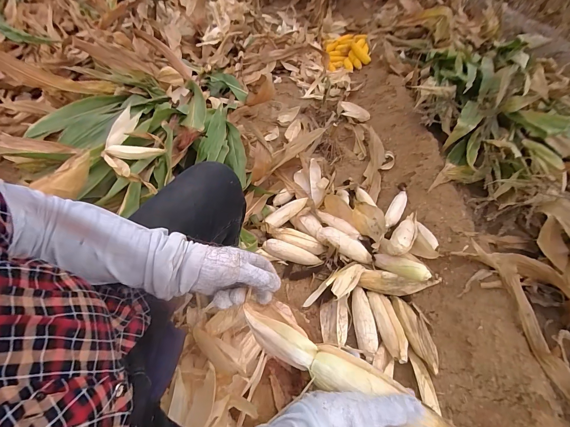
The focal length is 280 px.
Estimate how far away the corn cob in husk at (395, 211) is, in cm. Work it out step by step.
Endpoints: (405, 191), (386, 228)
Actual span ≈ 16.0 cm
Span in the image = √((405 − 386)² + (228 − 191)²) = 42 px
Distance from the camera = focal length × actual span / span in the image = 280 × 16.0 / 42 = 106.7 cm
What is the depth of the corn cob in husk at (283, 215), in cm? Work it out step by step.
Endpoints: (266, 226), (308, 198)
Actual span ≈ 18.7 cm
Span in the image = √((308 − 266)² + (226 − 198)²) = 50 px
Distance from the camera = focal length × actual span / span in the image = 280 × 18.7 / 50 = 104.7 cm
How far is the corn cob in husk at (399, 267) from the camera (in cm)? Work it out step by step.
Endpoints: (373, 256), (432, 276)
Actual span ≈ 19.7 cm
Span in the image = √((432 − 373)² + (276 − 256)²) = 62 px
Distance from the camera = focal length × actual span / span in the image = 280 × 19.7 / 62 = 89.0 cm
